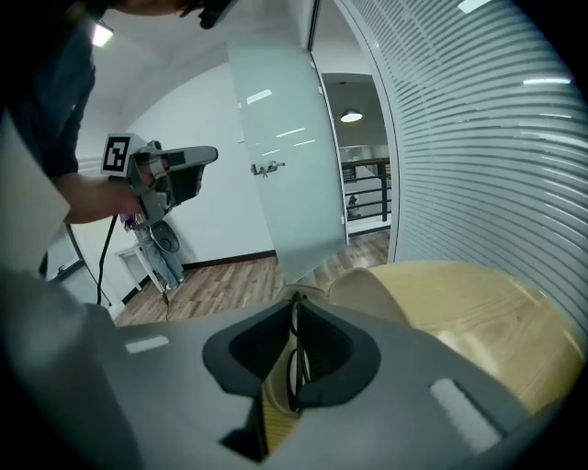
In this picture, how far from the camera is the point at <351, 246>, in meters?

Close to 1.602 m.

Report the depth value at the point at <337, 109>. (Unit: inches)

It's roughly 86.6 in from the lens.

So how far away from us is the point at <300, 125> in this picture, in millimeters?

It's 979 mm away.

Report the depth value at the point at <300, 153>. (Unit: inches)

That's 40.8 in.

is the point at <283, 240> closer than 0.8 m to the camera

no

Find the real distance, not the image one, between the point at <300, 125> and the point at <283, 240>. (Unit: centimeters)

The distance is about 98.2 cm.

